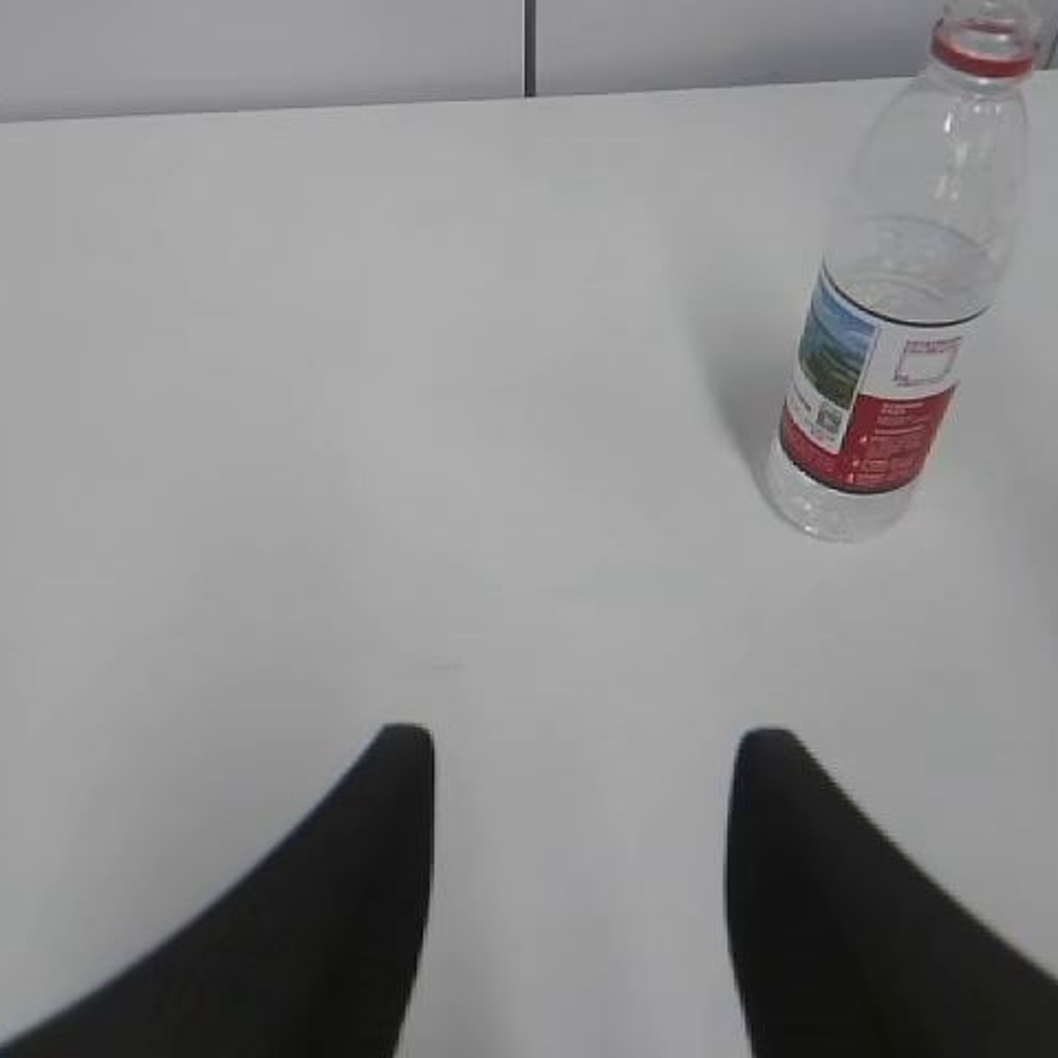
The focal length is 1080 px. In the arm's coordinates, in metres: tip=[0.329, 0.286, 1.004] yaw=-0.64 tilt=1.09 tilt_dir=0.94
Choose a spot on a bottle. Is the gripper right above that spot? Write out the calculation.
Bottle: pixel (900, 311)
Spot straight below the gripper: below the image
Offset right in the image ≈ 0.103 m
Offset up in the image ≈ 0.231 m
Image right, in the arm's axes = (cos(yaw), sin(yaw)) = (cos(-0.64), sin(-0.64)) = (0.802, -0.597)
Image up, in the arm's axes = (-sin(yaw), cos(yaw)) = (0.597, 0.802)
Move = offset right × image right + offset up × image up = 0.103 × (0.802, -0.597) + 0.231 × (0.597, 0.802) = (0.221, 0.124) m
Target = tip + move = (0.329, 0.286) + (0.221, 0.124) = (0.550, 0.410) m
Length of the move = √(0.221² + 0.124²) = 0.253 m
Lined up (within 0.02 m)? 0.253 ≥ 0.02, so no
